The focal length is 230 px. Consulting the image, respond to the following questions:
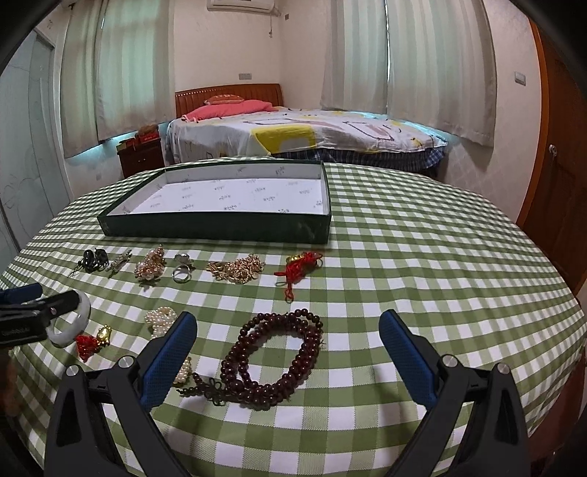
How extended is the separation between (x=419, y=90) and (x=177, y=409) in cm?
187.8

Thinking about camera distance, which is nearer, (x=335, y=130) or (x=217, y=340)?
(x=217, y=340)

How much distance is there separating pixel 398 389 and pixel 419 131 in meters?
1.653

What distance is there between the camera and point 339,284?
0.188m

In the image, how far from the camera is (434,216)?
0.956ft

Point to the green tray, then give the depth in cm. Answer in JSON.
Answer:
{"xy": [219, 229], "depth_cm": 23.4}

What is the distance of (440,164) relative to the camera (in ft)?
4.214

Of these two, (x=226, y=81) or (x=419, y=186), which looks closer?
(x=419, y=186)

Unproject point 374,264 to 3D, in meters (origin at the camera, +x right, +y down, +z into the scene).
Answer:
(0.087, 0.012, 0.207)

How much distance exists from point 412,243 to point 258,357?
0.208m

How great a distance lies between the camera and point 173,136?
1655mm

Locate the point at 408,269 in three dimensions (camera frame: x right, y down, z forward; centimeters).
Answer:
(12.2, 1.7, 19.9)

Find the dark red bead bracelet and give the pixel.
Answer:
[275, 358]

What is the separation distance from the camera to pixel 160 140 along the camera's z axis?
1734 millimetres

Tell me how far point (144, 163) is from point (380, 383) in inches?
92.93

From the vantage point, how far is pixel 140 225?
0.796 ft

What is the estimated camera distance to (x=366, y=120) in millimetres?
1199

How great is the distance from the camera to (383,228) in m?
0.260

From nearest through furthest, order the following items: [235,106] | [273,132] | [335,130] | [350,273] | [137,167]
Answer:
[350,273] < [273,132] < [335,130] < [137,167] < [235,106]
